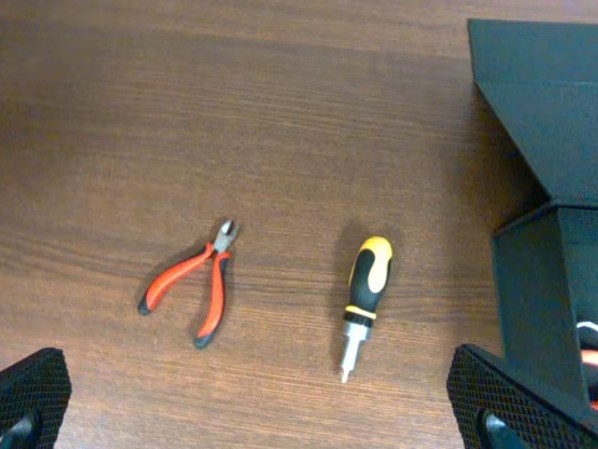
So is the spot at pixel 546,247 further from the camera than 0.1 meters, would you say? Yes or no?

yes

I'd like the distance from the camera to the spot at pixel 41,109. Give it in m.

0.383

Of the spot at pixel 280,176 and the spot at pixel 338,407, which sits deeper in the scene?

spot at pixel 280,176

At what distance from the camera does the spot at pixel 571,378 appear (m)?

0.280

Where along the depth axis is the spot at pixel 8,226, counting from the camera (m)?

0.345

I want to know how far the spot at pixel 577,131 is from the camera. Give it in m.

0.375

